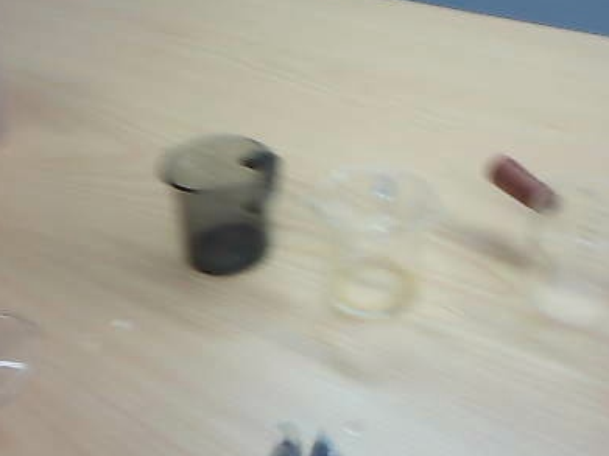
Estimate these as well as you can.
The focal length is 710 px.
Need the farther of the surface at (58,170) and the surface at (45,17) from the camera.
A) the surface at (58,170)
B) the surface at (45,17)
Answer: B
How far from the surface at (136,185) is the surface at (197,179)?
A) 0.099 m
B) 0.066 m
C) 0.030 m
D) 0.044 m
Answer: A
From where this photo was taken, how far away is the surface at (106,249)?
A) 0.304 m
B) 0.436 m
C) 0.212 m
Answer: B
